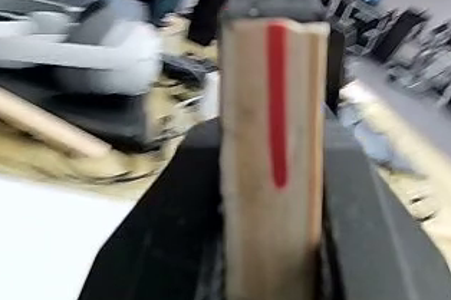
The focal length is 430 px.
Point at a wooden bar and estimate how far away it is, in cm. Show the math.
Position in the image: (270, 231)
Edges: (223, 225), (320, 229)
Size in the image = sqrt((320 - 223)^2 + (229 - 225)^2) = 97 px
Real size ≈ 1.3 cm
Distance = focal length * real size / size in the image = 430 * 1.3 / 97 = 5.8 cm
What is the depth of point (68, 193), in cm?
42.3
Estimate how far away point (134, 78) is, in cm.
55.4
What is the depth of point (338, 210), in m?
0.062
